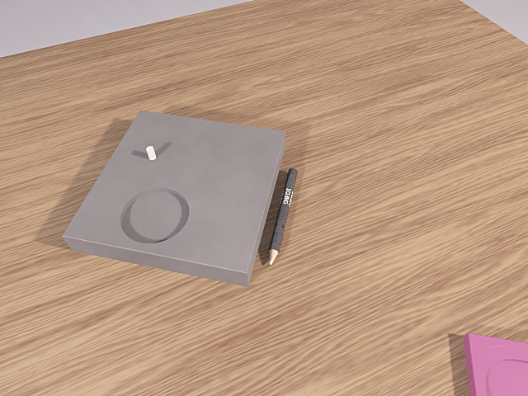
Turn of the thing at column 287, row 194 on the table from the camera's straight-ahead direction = 13 deg
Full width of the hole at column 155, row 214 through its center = 2 inches
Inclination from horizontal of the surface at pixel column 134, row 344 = 0 deg
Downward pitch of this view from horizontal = 52 deg
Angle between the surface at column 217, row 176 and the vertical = 90 deg
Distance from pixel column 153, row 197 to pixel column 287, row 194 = 4 inches
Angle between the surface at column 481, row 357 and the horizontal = 0 deg
